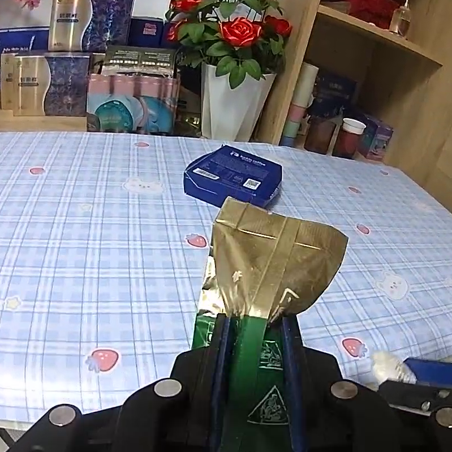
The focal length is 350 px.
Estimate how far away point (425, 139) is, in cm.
91.1
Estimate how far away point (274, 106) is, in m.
0.798
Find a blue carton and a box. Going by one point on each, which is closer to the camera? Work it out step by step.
Blue carton: pixel (226, 172), depth ~ 54.6 cm
Box: pixel (87, 21), depth ~ 68.3 cm
Depths: 54.6 < 68.3
Answer: blue carton
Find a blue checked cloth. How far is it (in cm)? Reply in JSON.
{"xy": [25, 274], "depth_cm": 32.0}
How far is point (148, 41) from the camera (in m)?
0.810
